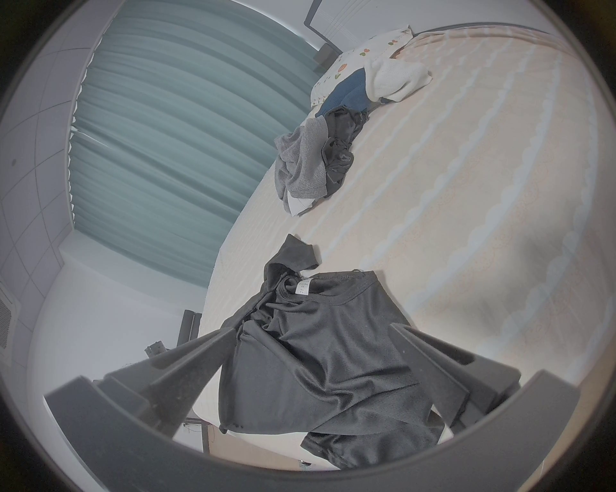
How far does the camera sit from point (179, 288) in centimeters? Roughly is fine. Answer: 219 cm or so.
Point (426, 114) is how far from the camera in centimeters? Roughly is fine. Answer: It's 20 cm away.
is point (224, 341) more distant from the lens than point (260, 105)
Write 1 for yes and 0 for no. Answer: 0
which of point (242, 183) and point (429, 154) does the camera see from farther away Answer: The farther one is point (242, 183).
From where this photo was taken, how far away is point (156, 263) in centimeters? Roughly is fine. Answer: Its depth is about 196 cm.
